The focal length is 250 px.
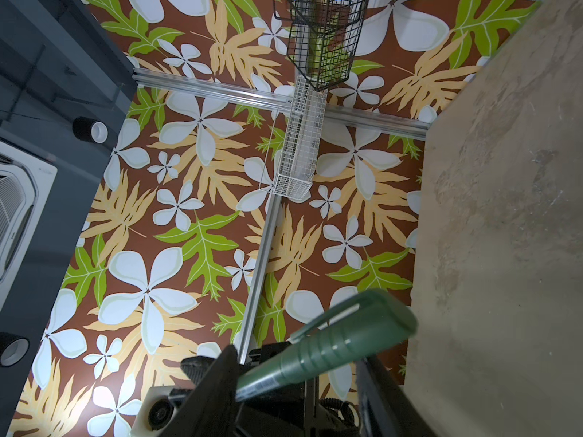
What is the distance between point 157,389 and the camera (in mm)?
202

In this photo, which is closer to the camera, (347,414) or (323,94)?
(347,414)

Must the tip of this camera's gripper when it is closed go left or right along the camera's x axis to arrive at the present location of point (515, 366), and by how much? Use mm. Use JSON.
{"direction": "right", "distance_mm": 292}

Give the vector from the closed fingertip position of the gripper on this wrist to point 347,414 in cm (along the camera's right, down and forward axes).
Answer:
(5.1, 11.5, 12.7)

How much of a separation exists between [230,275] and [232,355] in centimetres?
62.0

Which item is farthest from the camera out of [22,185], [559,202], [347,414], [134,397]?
[22,185]

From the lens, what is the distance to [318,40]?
21.75 inches

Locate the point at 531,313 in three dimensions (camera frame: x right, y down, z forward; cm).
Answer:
(30.4, 11.2, 30.9)

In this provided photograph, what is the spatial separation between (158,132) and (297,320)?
26.83 inches

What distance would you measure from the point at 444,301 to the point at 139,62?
102.6 cm

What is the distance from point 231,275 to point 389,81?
64.1 cm

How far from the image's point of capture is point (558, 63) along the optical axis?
1.091ft

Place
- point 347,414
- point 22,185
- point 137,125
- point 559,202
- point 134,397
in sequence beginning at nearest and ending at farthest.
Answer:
point 347,414 → point 559,202 → point 134,397 → point 137,125 → point 22,185

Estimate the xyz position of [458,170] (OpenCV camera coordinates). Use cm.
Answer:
(35.8, -9.5, 52.3)

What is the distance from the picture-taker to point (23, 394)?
616 mm

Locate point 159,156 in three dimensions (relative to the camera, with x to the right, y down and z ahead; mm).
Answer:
(-406, -178, 760)

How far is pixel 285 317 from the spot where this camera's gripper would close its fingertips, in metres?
0.602

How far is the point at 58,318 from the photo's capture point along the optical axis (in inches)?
25.68

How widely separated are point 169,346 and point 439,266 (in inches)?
26.92

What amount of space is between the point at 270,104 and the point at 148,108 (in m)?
0.395

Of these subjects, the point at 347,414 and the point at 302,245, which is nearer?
the point at 347,414

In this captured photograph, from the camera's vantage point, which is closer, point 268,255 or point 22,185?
point 268,255

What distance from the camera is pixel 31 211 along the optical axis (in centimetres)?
166.1

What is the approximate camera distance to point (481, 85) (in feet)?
1.628

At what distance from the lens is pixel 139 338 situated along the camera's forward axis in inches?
25.54

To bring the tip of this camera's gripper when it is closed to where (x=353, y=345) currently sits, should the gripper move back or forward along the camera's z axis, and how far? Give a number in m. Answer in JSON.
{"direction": "back", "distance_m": 0.020}

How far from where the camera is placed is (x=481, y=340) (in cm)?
38.2
